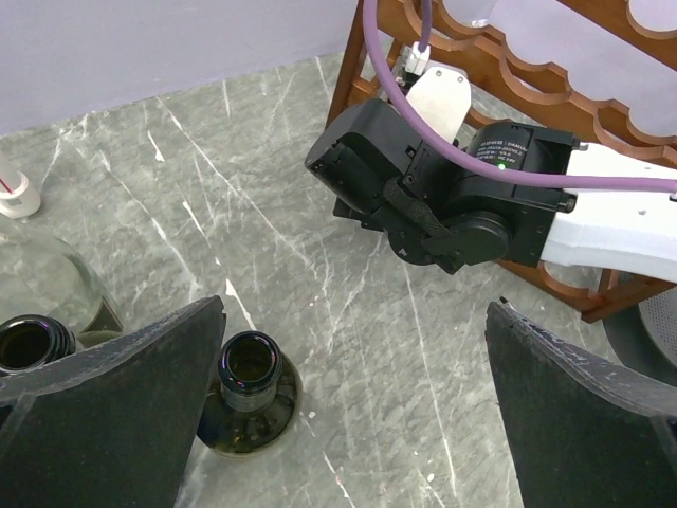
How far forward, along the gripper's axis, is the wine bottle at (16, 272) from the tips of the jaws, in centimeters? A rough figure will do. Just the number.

9

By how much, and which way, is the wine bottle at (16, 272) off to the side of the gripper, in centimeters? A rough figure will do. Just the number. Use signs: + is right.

-22

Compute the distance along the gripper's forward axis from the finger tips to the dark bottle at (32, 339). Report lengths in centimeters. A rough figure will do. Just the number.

1

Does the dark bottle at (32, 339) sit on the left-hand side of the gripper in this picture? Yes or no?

yes

